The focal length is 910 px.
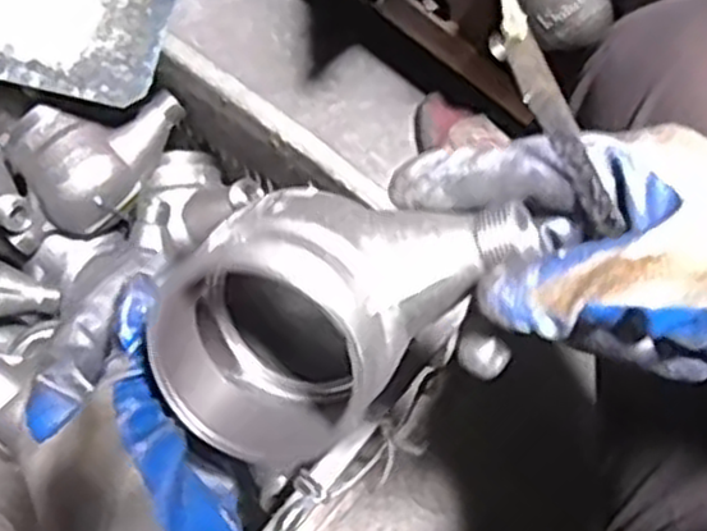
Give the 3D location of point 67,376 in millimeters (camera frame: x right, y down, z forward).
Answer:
(-109, 43, 344)

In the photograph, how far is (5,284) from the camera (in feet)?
2.284

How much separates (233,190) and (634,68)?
1.162 feet

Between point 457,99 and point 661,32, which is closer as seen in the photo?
point 661,32

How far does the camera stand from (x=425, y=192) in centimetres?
31.8

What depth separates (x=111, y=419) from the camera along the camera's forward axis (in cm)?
31.0

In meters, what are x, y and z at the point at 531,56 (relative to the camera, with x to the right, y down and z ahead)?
(0.052, -0.060, 0.271)

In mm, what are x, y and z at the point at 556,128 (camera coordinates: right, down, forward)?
(63, -42, 283)

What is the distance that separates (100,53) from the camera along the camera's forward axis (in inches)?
25.38

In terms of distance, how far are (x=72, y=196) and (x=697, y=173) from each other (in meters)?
0.492

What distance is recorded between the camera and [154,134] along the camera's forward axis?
686 millimetres

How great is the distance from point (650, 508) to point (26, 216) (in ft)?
1.571

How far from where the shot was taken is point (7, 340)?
741 millimetres

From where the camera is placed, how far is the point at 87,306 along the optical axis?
14.46 inches

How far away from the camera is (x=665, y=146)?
0.292 m

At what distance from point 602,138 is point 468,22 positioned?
1.583 feet

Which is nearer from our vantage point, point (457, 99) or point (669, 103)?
point (669, 103)

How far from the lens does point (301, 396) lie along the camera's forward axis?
0.351 m

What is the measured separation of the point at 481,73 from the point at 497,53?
61mm

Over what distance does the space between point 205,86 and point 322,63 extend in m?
0.338
